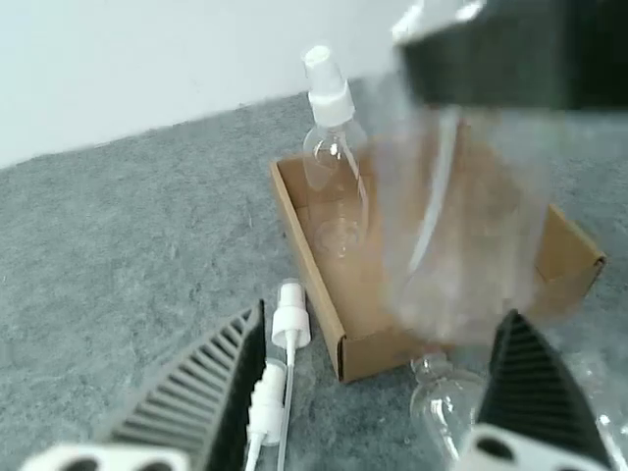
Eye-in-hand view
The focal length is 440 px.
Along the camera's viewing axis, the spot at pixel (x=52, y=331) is 27.6 centimeters out.
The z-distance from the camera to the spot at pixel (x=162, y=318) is 27.3 centimeters.
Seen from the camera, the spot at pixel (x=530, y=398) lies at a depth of 8.5 centimeters.
